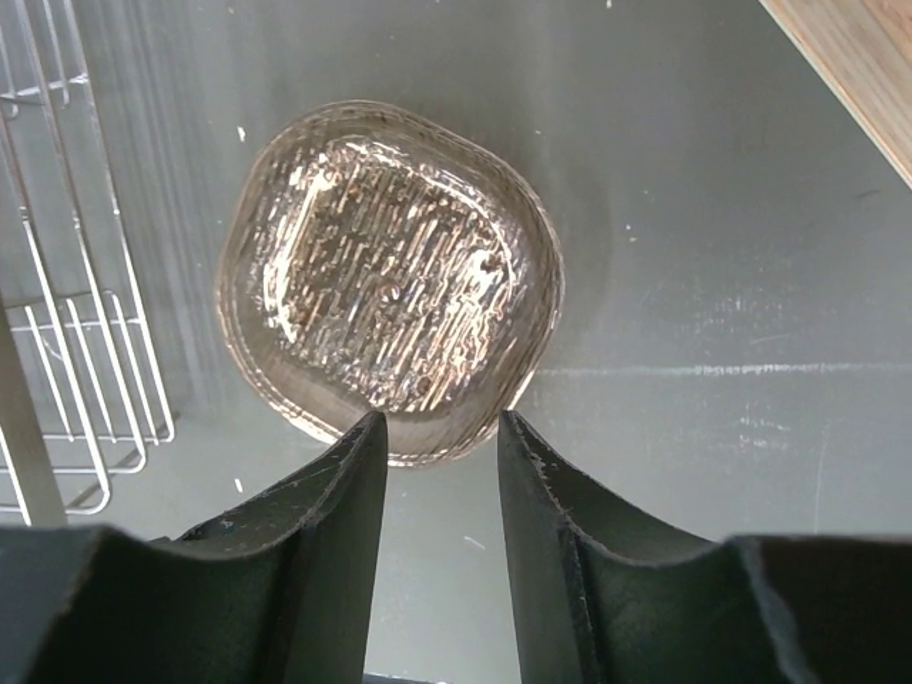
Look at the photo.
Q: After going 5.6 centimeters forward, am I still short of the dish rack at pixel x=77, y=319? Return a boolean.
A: True
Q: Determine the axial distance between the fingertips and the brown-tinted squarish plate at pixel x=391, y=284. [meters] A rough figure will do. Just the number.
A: 0.10
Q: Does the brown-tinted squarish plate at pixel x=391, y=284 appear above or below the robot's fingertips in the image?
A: Above
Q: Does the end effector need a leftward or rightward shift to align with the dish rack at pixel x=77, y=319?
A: left
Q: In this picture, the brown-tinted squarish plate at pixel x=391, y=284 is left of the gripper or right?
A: left
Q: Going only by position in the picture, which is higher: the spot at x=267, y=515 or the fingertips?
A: The fingertips
